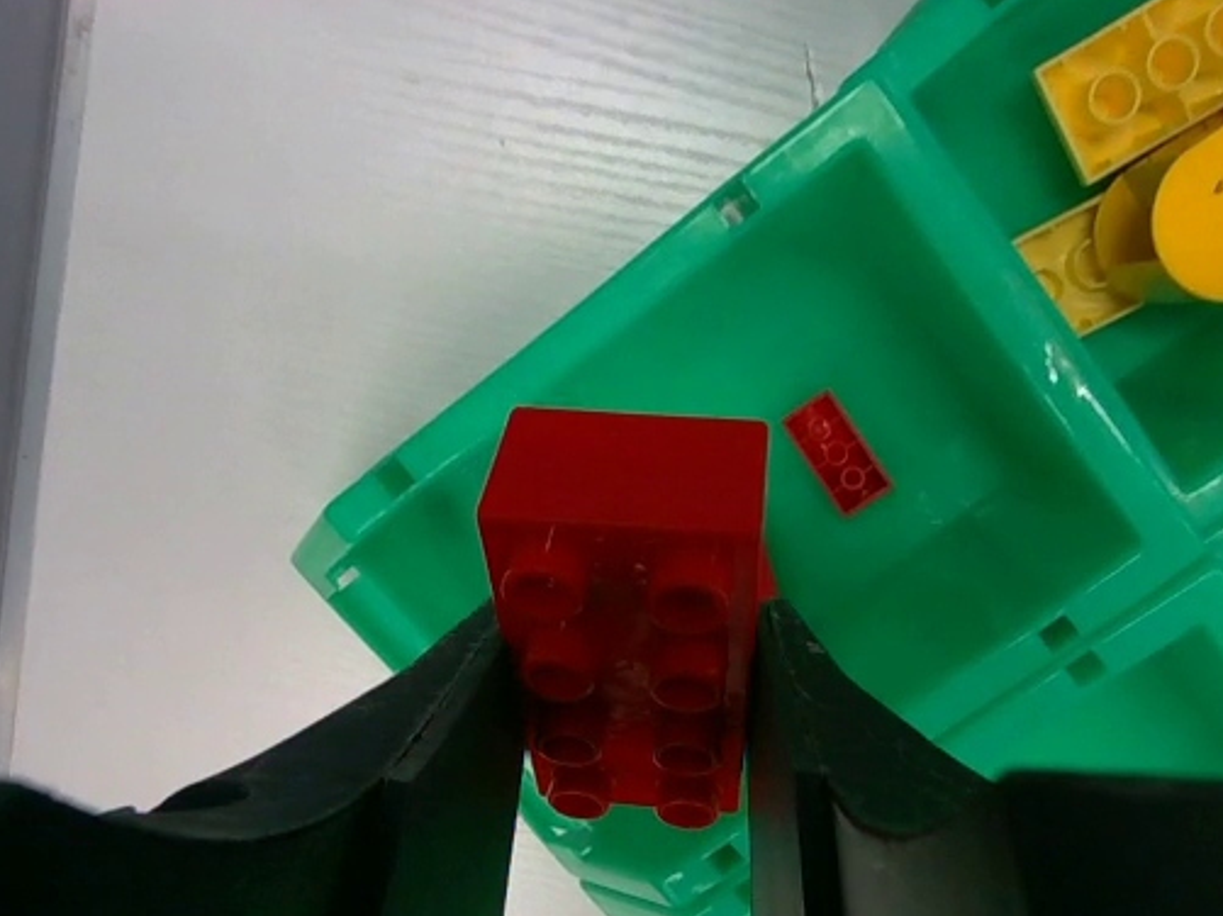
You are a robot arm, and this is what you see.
In the real world, how wide is the red lego at column 620, row 520? Use a full sentence. In reality, the red lego at column 620, row 520 is 2.9 centimetres wide.
Distance of the red lego at column 620, row 520 from the lens? Use a full sentence. Seen from the camera, the red lego at column 620, row 520 lies at a depth of 10.0 centimetres.
